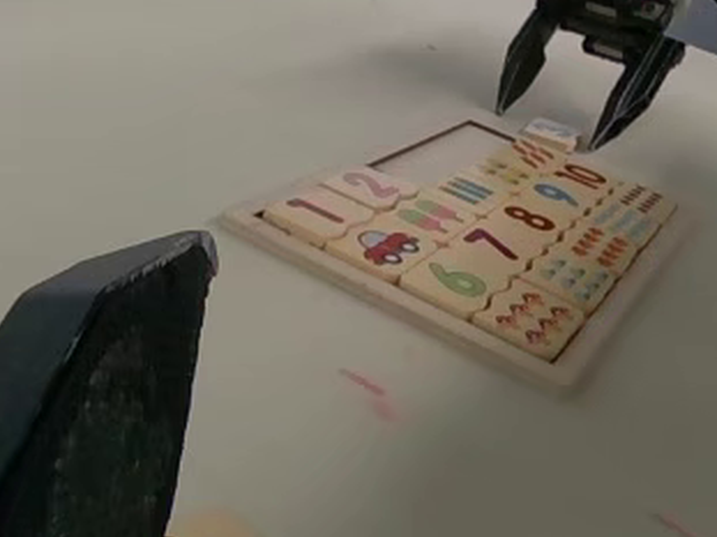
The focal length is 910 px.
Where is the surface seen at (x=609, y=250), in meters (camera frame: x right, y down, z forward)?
(0.098, -0.007, 0.347)

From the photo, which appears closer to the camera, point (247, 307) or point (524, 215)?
point (247, 307)

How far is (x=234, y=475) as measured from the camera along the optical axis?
20.3 centimetres

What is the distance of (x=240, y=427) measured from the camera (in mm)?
218

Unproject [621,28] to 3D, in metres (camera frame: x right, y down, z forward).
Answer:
(0.141, -0.127, 0.465)

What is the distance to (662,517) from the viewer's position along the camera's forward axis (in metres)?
0.22

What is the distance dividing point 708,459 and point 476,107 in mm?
279

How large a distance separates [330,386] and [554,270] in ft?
0.38

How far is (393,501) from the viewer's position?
0.677 feet

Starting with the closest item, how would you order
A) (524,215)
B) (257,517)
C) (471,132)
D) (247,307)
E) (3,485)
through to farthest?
1. (3,485)
2. (257,517)
3. (247,307)
4. (524,215)
5. (471,132)

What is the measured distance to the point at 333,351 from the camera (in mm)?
254

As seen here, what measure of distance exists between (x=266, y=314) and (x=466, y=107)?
0.26 meters

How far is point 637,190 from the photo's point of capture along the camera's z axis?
421mm

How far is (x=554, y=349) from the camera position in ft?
0.90

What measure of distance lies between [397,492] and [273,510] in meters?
0.03

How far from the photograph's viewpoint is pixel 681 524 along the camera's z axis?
221mm

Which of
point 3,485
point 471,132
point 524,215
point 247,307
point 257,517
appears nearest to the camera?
point 3,485

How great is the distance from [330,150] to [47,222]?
5.27 inches

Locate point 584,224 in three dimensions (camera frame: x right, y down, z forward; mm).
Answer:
(92, -18, 365)

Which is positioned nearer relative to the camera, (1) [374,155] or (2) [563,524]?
(2) [563,524]

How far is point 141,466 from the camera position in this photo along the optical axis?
0.275 ft
